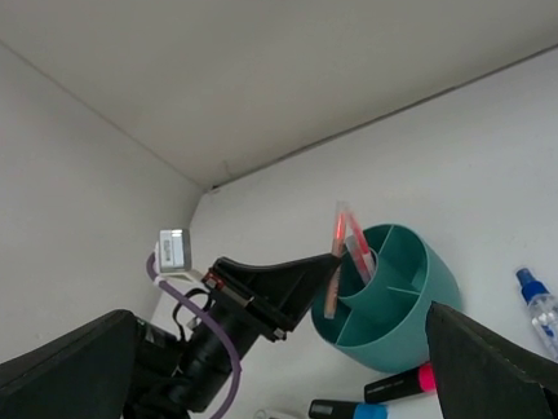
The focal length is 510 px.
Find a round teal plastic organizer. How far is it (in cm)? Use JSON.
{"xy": [386, 349], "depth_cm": 50.3}
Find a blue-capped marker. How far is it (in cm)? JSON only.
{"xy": [368, 417], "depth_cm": 54.0}
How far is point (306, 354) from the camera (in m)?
0.67
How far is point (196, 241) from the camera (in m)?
1.06
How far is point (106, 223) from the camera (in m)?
1.02
